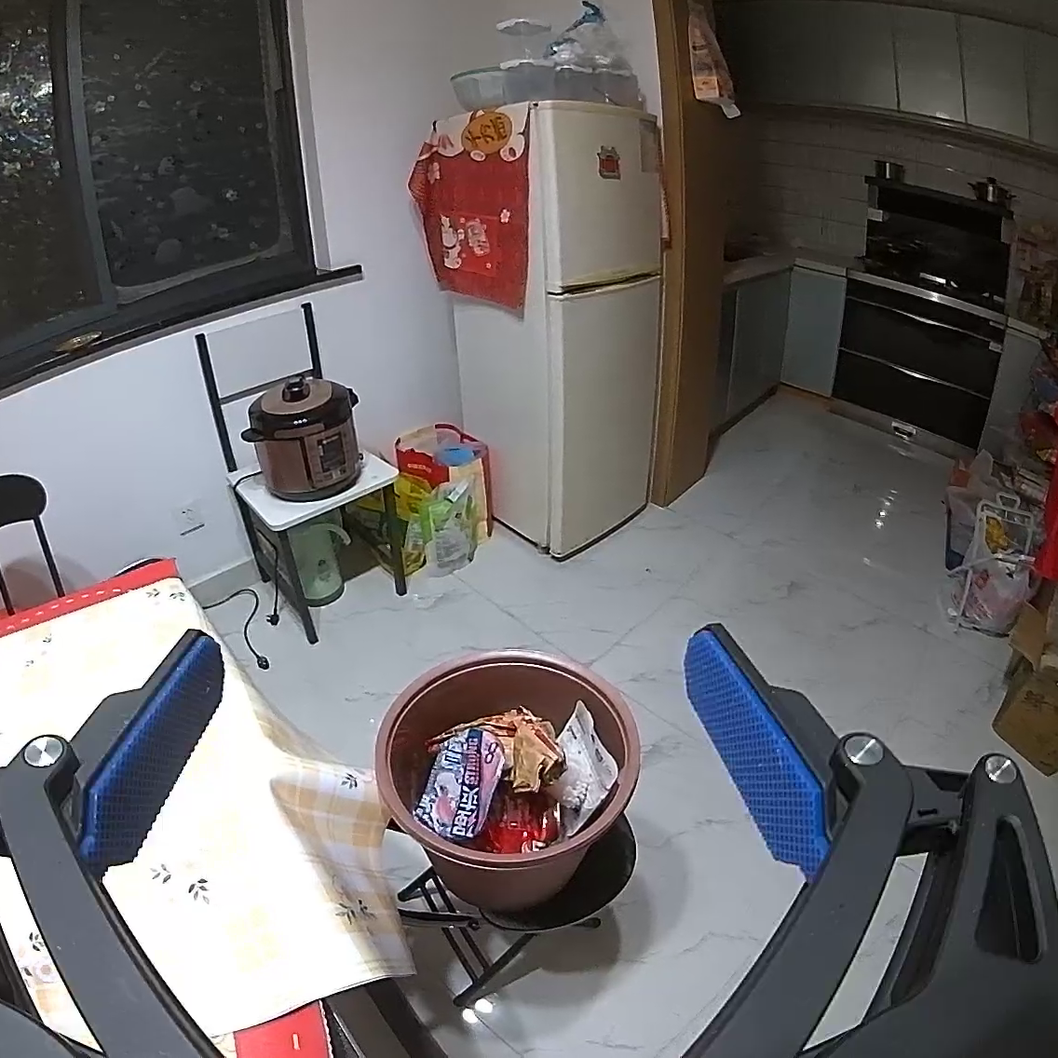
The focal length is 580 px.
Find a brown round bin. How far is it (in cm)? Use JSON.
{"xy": [508, 817], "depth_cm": 50.5}
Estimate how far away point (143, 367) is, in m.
1.386
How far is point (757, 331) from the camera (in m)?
2.398
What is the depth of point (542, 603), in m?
1.660
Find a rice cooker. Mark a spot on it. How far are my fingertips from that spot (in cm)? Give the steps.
Where the fingertips would meet: at (454, 625), depth ~ 12.9 cm
Rice cooker: at (304, 443), depth ~ 134.7 cm
Ahead = object depth - fingertip depth = 134.7 - 12.9 = 121.8 cm
Right of the fingertips ~ -35.0 cm
Down from the fingertips ~ -9.2 cm
Total distance = sqrt(ahead**2 + right**2 + down**2) = sqrt(121.8**2 + (-35.0)**2 + (-9.2)**2) = 127.1 cm
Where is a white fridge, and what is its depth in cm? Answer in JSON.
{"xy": [593, 312], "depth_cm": 147.3}
